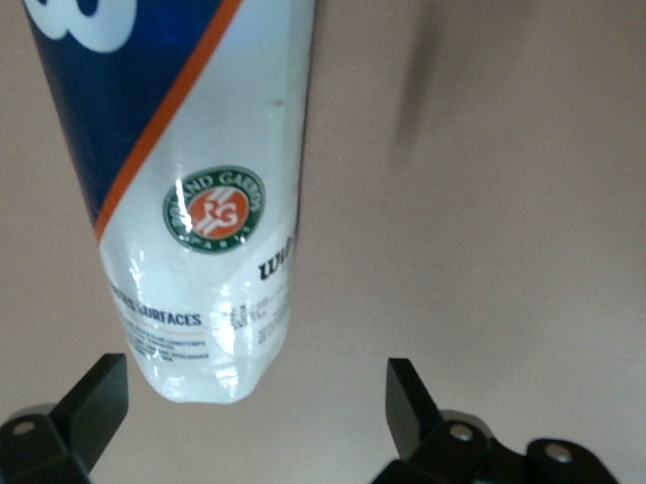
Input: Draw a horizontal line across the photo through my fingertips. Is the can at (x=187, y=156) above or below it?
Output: above
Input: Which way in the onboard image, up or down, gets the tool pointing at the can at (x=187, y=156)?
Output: up
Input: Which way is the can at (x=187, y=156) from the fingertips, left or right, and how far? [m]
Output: 0.013 m left
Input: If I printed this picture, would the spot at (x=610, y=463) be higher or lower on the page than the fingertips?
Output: lower
